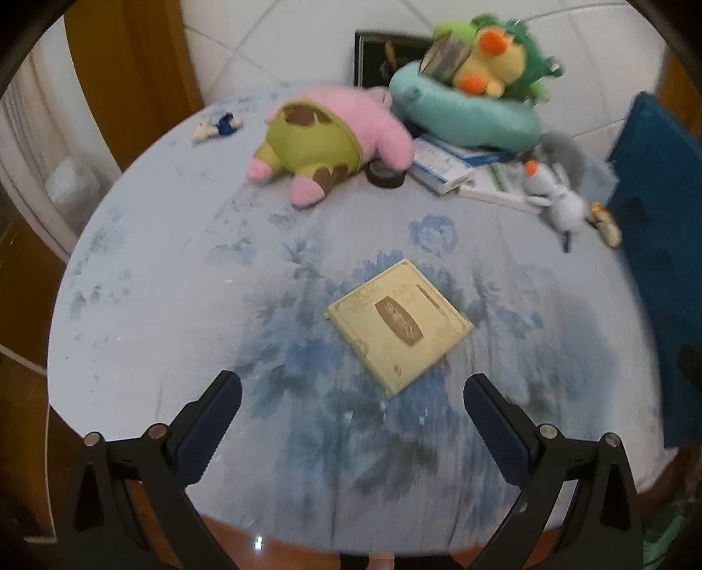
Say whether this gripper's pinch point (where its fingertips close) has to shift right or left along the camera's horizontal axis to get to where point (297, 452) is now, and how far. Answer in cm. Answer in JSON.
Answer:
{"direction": "left", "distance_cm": 4.4}

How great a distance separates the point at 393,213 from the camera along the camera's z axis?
0.320m

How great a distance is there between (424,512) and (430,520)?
10mm

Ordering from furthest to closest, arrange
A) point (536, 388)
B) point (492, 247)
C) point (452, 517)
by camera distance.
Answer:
point (492, 247), point (536, 388), point (452, 517)

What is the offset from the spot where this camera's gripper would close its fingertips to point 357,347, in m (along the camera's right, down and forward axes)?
(0.007, 0.012, 0.105)

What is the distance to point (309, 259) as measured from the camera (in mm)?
286

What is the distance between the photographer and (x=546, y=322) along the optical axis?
25.0 cm

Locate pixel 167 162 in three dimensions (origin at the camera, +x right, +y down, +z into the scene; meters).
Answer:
(-0.369, -0.268, 0.401)

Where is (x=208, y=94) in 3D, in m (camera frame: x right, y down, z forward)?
(-0.444, -0.629, 0.579)

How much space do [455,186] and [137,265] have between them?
451 millimetres

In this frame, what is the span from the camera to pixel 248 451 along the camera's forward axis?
0.192 meters

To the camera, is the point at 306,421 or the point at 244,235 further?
the point at 244,235

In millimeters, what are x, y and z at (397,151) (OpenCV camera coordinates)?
(58, -175, 292)

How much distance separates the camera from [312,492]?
0.177 meters

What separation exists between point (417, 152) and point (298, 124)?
0.185 metres

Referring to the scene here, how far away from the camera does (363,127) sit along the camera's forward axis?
278mm

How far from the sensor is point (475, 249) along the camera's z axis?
0.297 meters

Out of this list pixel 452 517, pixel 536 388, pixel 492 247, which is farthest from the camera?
pixel 492 247

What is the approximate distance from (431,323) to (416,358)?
0.038m

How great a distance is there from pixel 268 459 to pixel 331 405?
0.075 m

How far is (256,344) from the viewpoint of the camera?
24.0 centimetres

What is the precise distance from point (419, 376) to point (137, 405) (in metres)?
0.291

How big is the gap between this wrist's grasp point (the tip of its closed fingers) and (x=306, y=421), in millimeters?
112

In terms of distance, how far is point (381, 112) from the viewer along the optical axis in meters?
0.286

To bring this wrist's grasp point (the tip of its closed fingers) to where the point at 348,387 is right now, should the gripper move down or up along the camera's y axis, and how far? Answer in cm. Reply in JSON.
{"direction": "down", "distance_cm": 4.5}

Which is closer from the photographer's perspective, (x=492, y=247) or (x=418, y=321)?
(x=418, y=321)
